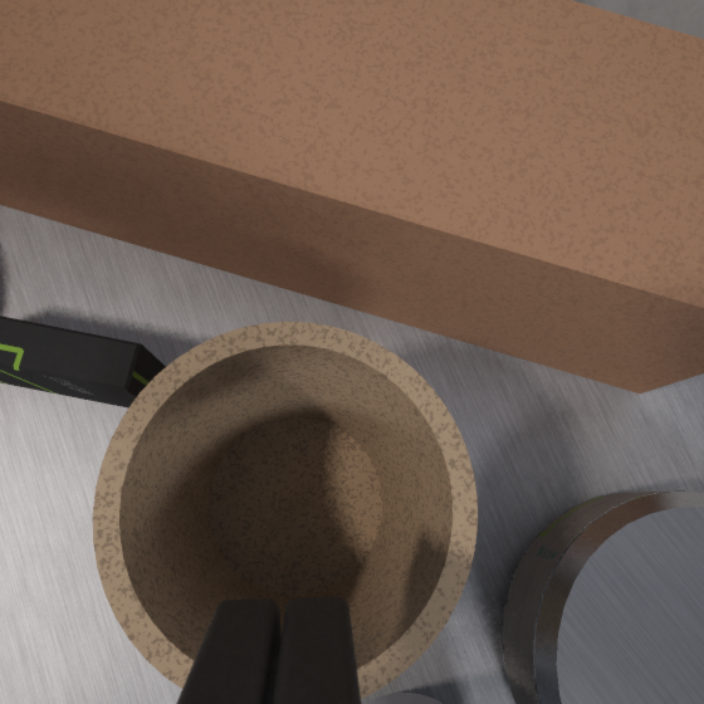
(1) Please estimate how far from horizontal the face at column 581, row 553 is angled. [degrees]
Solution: 45
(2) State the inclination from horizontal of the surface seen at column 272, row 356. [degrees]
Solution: 86
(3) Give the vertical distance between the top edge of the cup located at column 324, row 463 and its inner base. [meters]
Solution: 0.066
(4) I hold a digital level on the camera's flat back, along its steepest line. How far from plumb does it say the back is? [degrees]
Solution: 76
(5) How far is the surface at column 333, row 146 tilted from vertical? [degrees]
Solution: 90
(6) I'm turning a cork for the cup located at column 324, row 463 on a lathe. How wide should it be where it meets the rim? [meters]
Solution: 0.064
